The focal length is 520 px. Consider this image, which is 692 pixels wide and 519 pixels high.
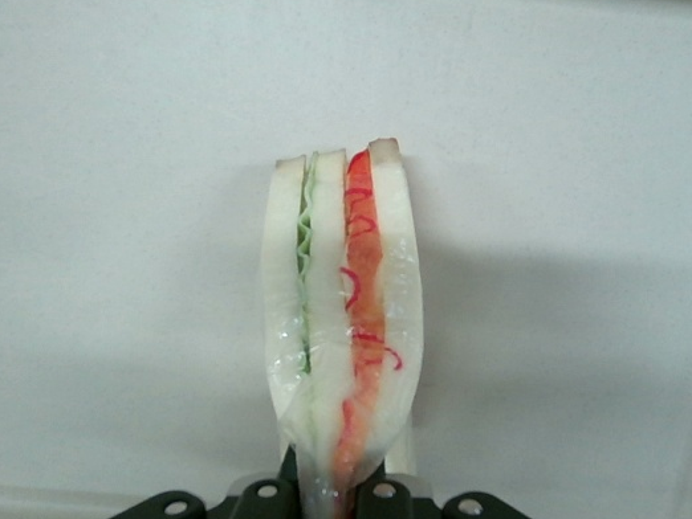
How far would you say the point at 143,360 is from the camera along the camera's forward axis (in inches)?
9.40

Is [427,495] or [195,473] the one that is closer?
[427,495]

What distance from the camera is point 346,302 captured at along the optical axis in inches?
5.38

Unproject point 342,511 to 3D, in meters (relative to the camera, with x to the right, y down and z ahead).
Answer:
(-0.001, 0.060, 0.119)

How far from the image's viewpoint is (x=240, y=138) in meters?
0.22

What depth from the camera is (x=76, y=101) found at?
0.714 ft

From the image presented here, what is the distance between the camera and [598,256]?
214mm

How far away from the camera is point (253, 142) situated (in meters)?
0.22

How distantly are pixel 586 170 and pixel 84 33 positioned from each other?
0.21 meters

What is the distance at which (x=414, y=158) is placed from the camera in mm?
212

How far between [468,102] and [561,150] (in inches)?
1.69

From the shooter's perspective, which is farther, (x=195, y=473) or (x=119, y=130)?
(x=195, y=473)

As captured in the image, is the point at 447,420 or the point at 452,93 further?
the point at 447,420

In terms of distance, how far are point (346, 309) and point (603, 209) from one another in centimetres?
13.6

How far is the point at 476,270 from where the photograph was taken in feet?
0.72

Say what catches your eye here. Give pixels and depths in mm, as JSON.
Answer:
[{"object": "wedge", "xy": [345, 346], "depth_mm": 133}]

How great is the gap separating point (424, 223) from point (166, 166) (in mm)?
110

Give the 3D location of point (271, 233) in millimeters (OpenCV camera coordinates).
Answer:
(-22, -7, 152)
